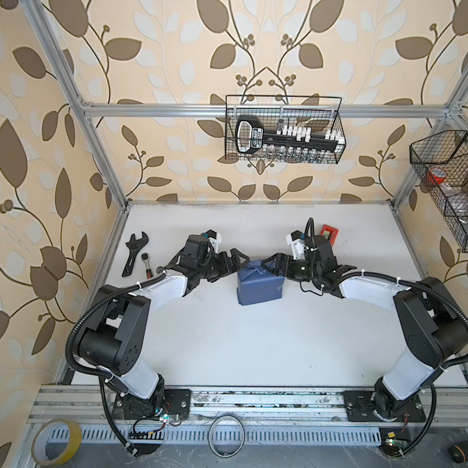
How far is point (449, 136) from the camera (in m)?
0.937
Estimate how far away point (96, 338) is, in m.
0.473
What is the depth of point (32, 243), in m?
0.750
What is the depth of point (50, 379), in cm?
83.3
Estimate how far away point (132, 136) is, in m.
1.024
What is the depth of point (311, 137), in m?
0.826
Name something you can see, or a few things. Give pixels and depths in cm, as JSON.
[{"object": "black socket set tool", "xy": [285, 143], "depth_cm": 86.9}, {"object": "black adjustable wrench", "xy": [135, 244], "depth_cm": 108.0}, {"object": "red white object in basket", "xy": [436, 174], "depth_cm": 89.7}]
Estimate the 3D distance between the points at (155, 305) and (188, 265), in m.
0.195
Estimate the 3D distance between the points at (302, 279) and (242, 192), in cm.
53.3
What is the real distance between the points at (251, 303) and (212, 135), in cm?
59.8
